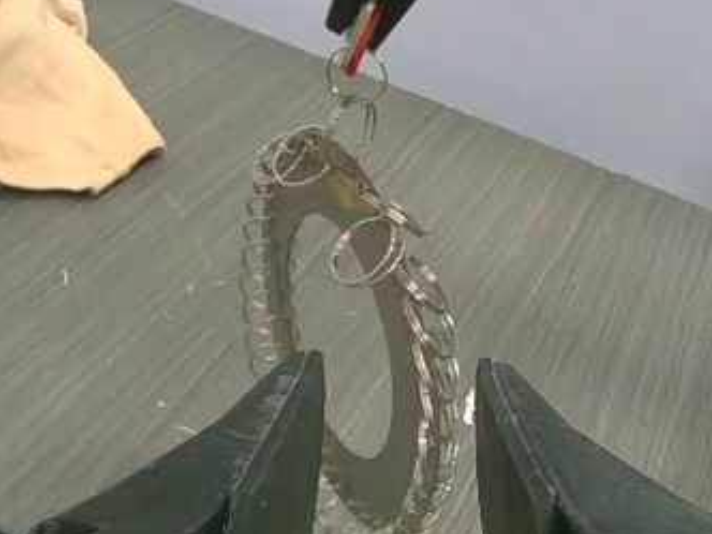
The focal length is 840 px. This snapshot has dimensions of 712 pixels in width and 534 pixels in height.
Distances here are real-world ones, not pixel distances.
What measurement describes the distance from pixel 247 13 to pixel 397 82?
0.165 meters

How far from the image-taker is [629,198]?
24.84 inches

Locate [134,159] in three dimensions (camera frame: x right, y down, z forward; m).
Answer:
(-0.149, -0.072, 0.577)

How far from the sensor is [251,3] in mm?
806

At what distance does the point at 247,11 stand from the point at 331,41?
0.309 ft

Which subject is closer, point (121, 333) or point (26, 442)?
point (26, 442)

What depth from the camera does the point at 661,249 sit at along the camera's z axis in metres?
0.587

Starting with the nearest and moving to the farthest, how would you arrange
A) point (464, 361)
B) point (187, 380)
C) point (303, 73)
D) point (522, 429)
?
point (522, 429) → point (187, 380) → point (464, 361) → point (303, 73)

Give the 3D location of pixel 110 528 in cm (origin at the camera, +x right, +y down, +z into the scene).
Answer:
(-2.1, 2.2, 7.3)

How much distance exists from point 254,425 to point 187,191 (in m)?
0.484

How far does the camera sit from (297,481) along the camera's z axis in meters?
0.126

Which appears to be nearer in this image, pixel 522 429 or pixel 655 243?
pixel 522 429

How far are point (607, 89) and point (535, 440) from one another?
0.635 meters

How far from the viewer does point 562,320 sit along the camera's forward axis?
1.713 feet

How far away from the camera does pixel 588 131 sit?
2.333 ft

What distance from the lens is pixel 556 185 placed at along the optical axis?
0.632 m

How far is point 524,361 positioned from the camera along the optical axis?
49.1cm

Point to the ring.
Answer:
(365, 339)
